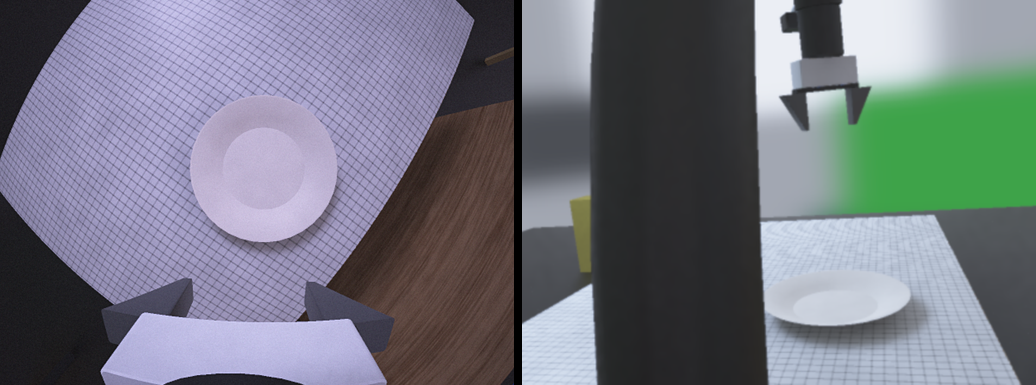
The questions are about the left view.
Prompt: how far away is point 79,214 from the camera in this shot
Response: ~40.9 cm

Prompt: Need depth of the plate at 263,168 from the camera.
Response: ~41.0 cm

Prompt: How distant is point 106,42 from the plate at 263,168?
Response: ~38.9 cm

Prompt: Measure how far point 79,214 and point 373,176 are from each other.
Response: ~54.0 cm

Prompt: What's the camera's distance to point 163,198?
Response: ~41.3 cm

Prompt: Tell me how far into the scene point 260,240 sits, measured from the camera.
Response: ~40.1 cm

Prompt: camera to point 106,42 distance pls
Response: ~38.1 cm

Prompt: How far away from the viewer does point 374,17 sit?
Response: ~39.5 cm

